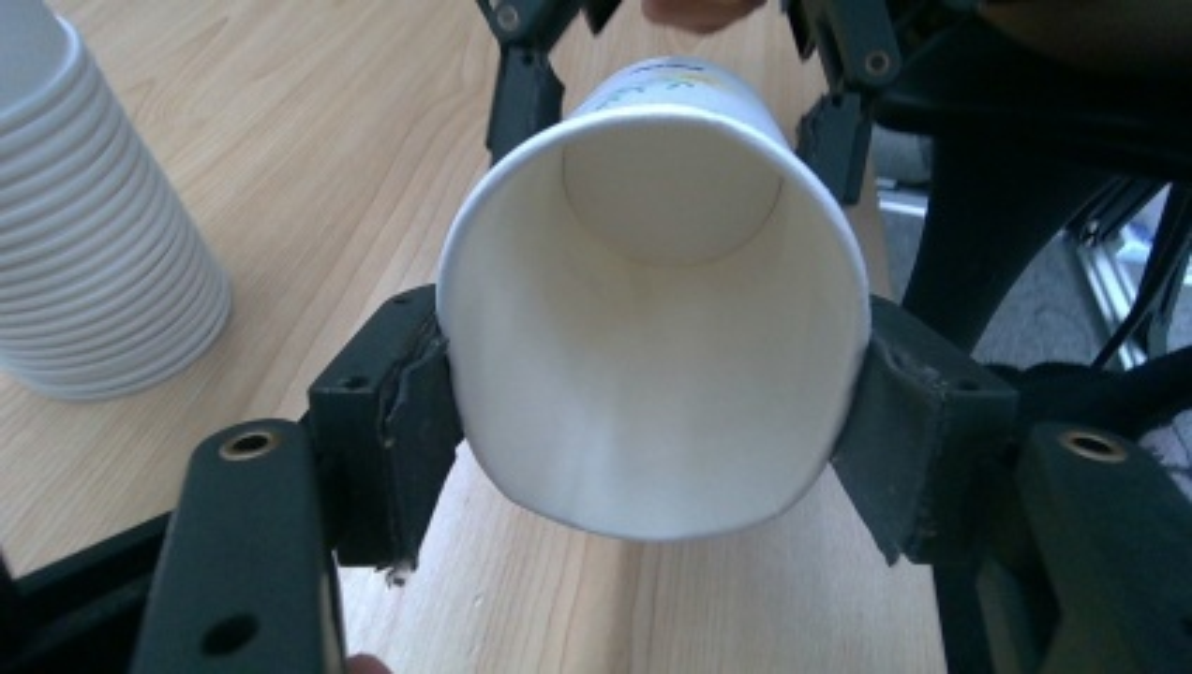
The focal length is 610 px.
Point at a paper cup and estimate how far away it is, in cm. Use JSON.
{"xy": [656, 290], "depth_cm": 14.4}
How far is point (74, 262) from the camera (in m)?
0.169
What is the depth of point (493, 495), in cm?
19.5
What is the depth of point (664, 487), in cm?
10.2
